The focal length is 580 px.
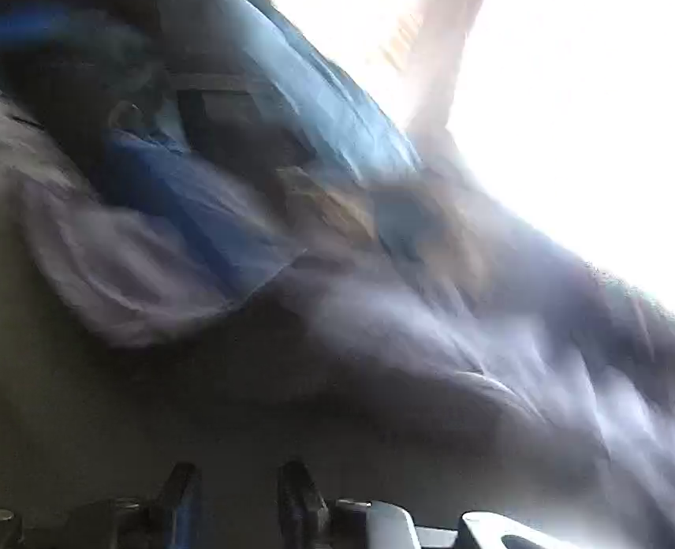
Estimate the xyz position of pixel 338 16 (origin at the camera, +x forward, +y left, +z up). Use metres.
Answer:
(1.938, -0.032, 0.904)

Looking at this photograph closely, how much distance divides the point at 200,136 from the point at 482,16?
6.104 ft

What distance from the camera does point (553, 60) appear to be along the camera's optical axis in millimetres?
2587

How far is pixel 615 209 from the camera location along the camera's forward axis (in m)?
2.680

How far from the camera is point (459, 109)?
2.465m

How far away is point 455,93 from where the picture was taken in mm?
2435

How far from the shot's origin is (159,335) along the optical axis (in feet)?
0.841

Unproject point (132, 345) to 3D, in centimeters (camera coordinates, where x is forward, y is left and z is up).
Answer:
(25.4, 9.2, -3.2)

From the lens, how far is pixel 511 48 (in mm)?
2513

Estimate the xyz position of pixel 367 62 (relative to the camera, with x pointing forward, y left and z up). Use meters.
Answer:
(2.188, -0.138, 0.819)

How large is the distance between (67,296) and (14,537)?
0.703 feet

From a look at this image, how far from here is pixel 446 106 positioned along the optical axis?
2456 millimetres

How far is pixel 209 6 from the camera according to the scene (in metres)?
0.987

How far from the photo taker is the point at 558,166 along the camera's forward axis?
2.749 m
